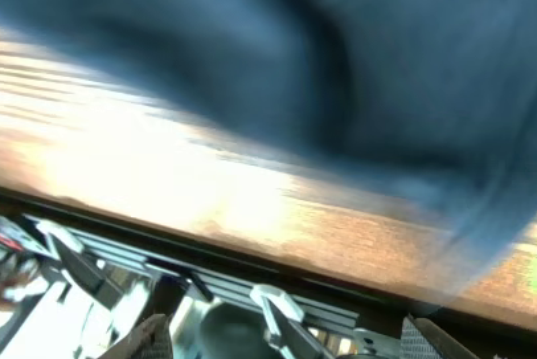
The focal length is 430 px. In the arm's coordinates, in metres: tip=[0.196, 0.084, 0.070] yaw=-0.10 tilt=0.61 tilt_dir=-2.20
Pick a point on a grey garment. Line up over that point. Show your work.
Grey garment: pixel (398, 58)
Spot straight below the gripper: (382, 90)
Gap right in the image ≈ 0.003 m
Gap up in the image ≈ 0.013 m
Image right, in the arm's axes = (cos(yaw), sin(yaw)) = (cos(-0.10), sin(-0.10)) = (0.995, -0.100)
Image up, in the arm's axes = (-sin(yaw), cos(yaw)) = (0.100, 0.995)
Move = gap right × image right + gap up × image up = 0.003 × (0.995, -0.100) + 0.013 × (0.100, 0.995) = (0.004, 0.013) m
New position = tip + move = (0.196, 0.084) + (0.004, 0.013) = (0.200, 0.097) m
Length of the move = √(0.004² + 0.013²) = 0.014 m
Already lined up (within 0.02 m)? 0.014 < 0.02, so yes
